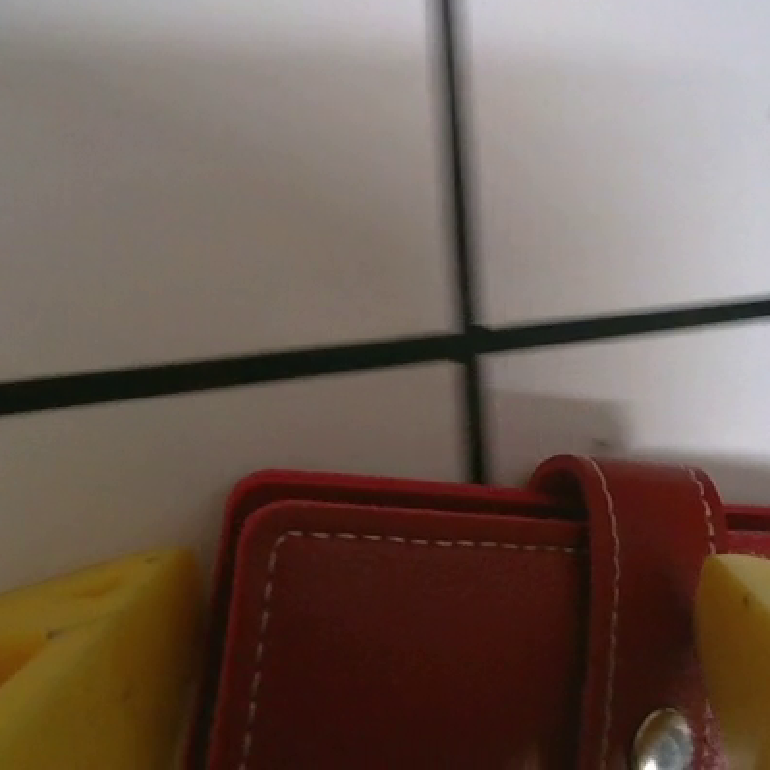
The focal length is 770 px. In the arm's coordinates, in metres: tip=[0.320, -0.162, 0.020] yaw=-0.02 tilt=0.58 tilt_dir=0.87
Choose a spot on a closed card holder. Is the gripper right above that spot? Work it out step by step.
Closed card holder: pixel (404, 655)
Spot straight below the gripper: (449, 589)
Error right in the picture ≈ -0.008 m
Error up in the picture ≈ -0.004 m
Picture right, in the arm's axes = (cos(yaw), sin(yaw)) = (cos(-0.02), sin(-0.02)) = (1.000, -0.020)
Picture up, in the arm's axes = (-sin(yaw), cos(yaw)) = (0.020, 1.000)
Move = error right × picture right + error up × picture up = -0.008 × (1.000, -0.020) + (-0.004) × (0.020, 1.000) = (-0.008, -0.004) m
New position = tip + move = (0.320, -0.162) + (-0.008, -0.004) = (0.312, -0.166) m
Distance to move = √((-0.008)² + (-0.004)²) = 0.009 m
Lined up (within 0.02 m)? 0.009 < 0.02, so yes
